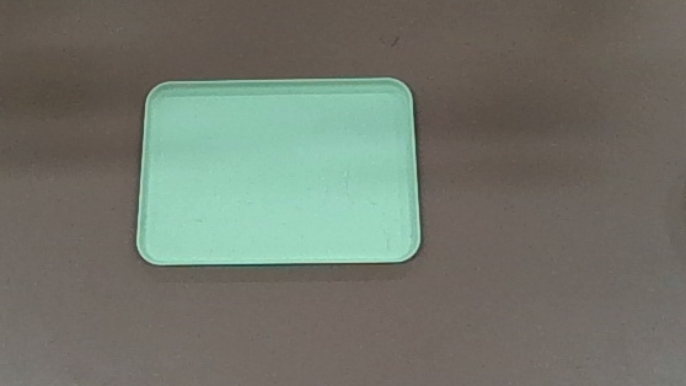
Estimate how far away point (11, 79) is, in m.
1.20
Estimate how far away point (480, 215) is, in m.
1.11
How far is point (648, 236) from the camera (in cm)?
108.9
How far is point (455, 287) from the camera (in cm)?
107.1
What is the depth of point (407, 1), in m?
1.23
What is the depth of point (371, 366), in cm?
103.8
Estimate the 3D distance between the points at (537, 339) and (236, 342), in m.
0.39
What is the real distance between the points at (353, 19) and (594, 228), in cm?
45.4
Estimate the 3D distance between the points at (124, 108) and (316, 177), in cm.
29.7
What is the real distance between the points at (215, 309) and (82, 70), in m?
0.41
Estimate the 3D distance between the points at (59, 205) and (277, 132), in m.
0.32
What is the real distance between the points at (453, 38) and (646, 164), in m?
0.32
